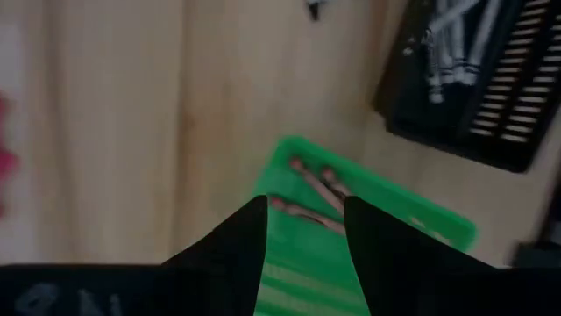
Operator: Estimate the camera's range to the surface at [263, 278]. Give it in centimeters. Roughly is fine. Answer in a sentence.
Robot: The z-distance from the camera to the surface at [263, 278] is 21 cm.
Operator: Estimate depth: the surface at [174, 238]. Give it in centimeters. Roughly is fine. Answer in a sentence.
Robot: The z-distance from the camera to the surface at [174, 238] is 22 cm.
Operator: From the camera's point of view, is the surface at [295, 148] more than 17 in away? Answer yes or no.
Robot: no
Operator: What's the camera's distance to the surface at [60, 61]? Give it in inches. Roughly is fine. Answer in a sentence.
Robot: In camera coordinates, the surface at [60, 61] has a depth of 7 in.
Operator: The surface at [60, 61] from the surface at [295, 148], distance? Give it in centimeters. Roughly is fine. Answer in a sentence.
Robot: The distance separating the surface at [60, 61] and the surface at [295, 148] is roughly 16 cm.
